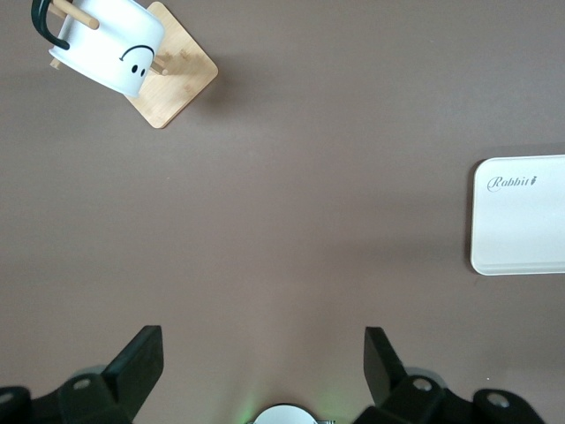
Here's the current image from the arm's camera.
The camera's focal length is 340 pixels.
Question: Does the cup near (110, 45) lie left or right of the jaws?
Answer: Left.

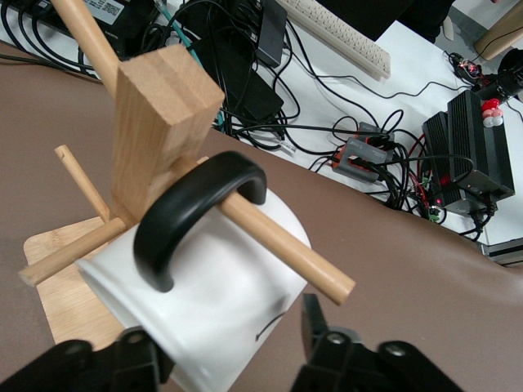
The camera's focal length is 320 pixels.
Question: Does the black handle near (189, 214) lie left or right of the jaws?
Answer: Left.

